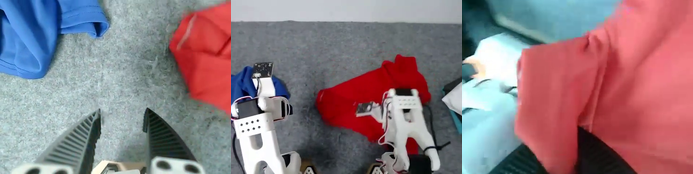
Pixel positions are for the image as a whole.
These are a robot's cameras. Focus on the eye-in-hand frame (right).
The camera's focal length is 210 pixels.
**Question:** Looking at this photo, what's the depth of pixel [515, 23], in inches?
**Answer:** ~6.9 inches

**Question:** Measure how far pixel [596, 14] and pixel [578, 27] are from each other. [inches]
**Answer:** ~0.6 inches

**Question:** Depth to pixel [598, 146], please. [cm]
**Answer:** ~10.7 centimetres

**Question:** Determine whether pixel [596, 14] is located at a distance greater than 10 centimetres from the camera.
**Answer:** yes

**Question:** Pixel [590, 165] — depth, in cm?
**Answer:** ~9.4 centimetres

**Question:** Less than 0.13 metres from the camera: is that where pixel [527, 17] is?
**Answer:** no

